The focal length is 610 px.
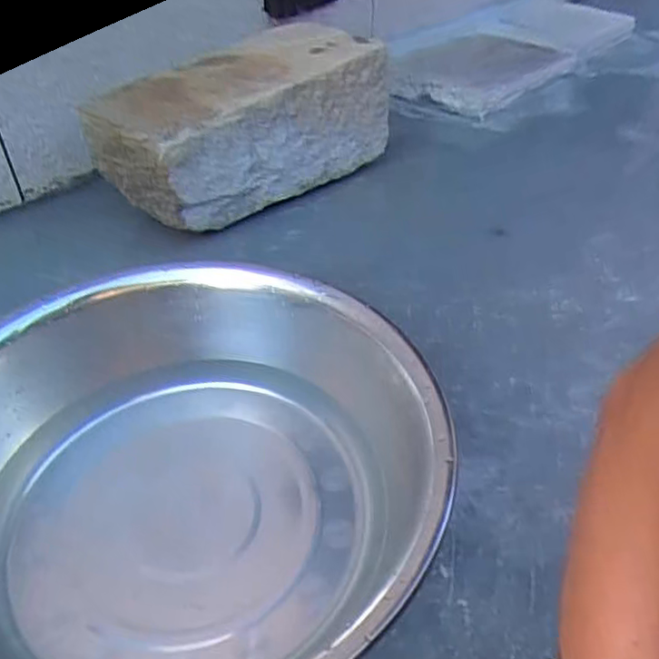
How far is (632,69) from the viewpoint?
1.39 meters

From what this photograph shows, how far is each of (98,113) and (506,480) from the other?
639 millimetres

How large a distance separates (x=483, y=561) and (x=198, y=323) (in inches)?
13.43

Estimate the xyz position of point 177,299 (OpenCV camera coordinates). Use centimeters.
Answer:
(-14.9, -2.9, 59.5)

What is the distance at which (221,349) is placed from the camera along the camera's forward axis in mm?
613

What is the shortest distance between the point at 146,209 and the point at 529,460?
1.904ft

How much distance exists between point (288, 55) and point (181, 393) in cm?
52.9

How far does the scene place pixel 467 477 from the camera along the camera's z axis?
54.9 cm

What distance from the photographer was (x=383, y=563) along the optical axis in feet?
1.52

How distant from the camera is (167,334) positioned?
1.984 ft

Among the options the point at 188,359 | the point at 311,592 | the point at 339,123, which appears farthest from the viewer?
the point at 339,123

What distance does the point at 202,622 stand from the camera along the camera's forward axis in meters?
0.45

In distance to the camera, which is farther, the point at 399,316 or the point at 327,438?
the point at 399,316

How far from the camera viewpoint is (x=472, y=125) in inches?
44.86

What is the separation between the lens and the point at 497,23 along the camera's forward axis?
1.41m

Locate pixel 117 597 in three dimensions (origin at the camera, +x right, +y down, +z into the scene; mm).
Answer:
(-162, 205, 463)

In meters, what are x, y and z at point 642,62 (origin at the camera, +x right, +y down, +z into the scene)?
(0.742, -0.635, 1.439)

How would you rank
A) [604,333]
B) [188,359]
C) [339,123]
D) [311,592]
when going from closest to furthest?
[311,592] < [188,359] < [604,333] < [339,123]

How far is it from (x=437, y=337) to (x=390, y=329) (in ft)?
0.61

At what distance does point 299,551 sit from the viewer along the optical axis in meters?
0.49

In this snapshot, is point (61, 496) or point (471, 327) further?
point (471, 327)

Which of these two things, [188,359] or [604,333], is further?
[604,333]

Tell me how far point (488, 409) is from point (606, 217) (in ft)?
2.77
